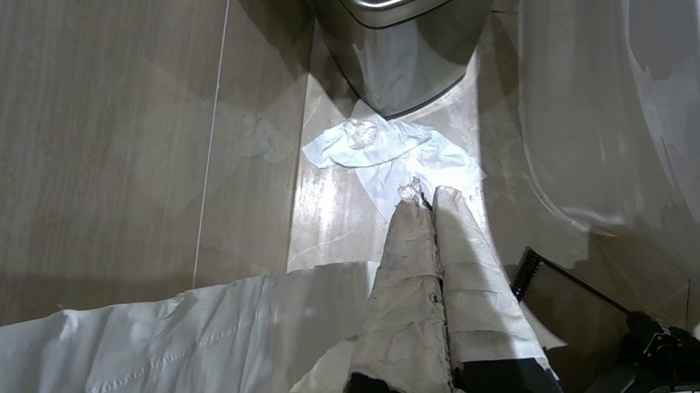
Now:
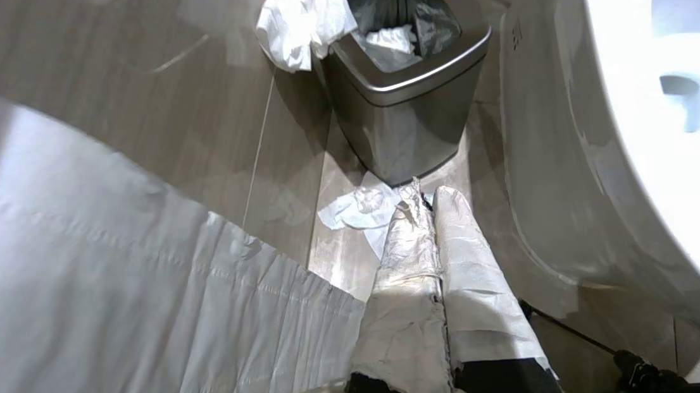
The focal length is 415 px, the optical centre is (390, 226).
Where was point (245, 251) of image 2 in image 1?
[161, 326]
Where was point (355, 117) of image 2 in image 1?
[343, 32]
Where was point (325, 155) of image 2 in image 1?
[308, 78]
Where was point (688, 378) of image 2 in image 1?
[695, 330]
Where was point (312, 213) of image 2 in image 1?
[295, 148]
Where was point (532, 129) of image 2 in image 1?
[560, 53]
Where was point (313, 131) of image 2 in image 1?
[292, 50]
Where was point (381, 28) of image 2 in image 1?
out of view
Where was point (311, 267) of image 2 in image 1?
[296, 213]
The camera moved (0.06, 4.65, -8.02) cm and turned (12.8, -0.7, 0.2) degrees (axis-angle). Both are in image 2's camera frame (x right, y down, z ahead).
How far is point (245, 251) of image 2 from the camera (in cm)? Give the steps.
Same point in image 1: (161, 326)
Lens distortion: small
With the camera's turn undone = (161, 326) rotated by (-12.8, 0.7, -0.2) degrees = (149, 431)
Disparity in y = 431 - 251 = 180 px
Pixels from centre = 431 - 226 = 205 px
Depth = (focal length * move down - pixels from centre * move ahead) / disparity = (415 * 4.65 - 205 * (-8.02)) / 180 = (1929.75 - (-1644.1)) / 180 = 3573.85 / 180 = 19.9 cm
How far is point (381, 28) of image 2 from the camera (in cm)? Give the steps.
Same point in image 1: out of view, so can't triangulate
Depth ≈ 58.9 cm
